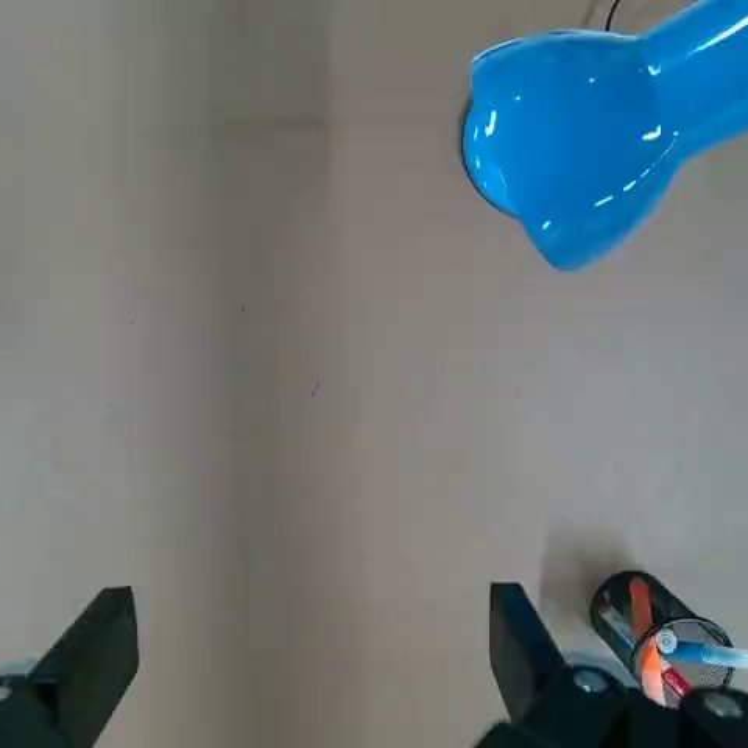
**From the tips of the fingers, how far forward along the approach axis is the blue lamp at 600,148?**
4 in

**In which direction and by how much should the end effector translate sideways to align with the blue lamp at 600,148?**
4 in right

**wrist camera vertical offset from the tool axis to the blue lamp at 600,148**
5 in up

